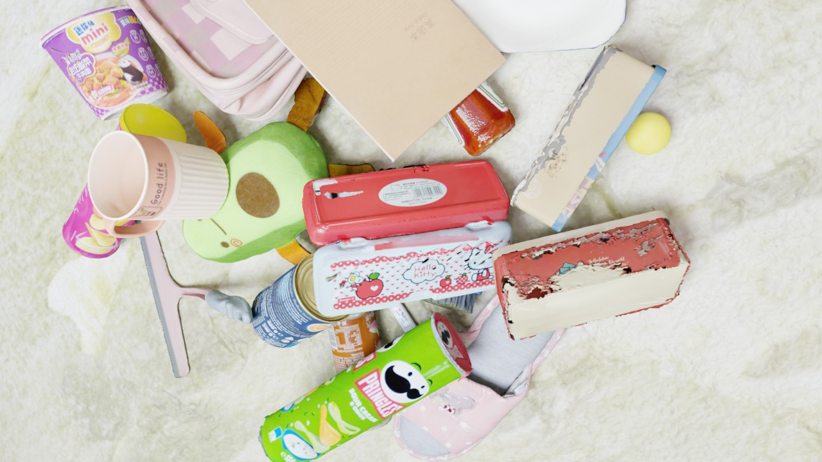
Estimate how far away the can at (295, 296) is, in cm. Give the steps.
Edge pixels: (312, 255), (272, 345)
Actual size ≈ 10.7 cm
Size in the image = √((312 - 272)² + (345 - 255)²) = 98 px
Focal length ≈ 590 px
Depth = focal length · actual size / size in the image = 590 · 10.7 / 98 = 64.4 cm
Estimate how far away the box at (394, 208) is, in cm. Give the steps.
Edge pixels: (303, 215), (504, 187)
Actual size ≈ 20.2 cm
Size in the image = √((504 - 303)² + (215 - 187)²) = 203 px
Depth = focal length · actual size / size in the image = 590 · 20.2 / 203 = 58.7 cm
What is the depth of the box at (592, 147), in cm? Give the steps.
Edge pixels: (635, 58), (531, 215)
Actual size ≈ 17.6 cm
Size in the image = √((635 - 531)² + (215 - 58)²) = 188 px
Depth = focal length · actual size / size in the image = 590 · 17.6 / 188 = 55.2 cm
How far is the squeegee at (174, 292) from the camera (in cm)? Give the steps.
Edge pixels: (146, 235), (184, 376)
Actual size ≈ 17.6 cm
Size in the image = √((184 - 146)² + (376 - 235)²) = 146 px
Depth = focal length · actual size / size in the image = 590 · 17.6 / 146 = 71.1 cm
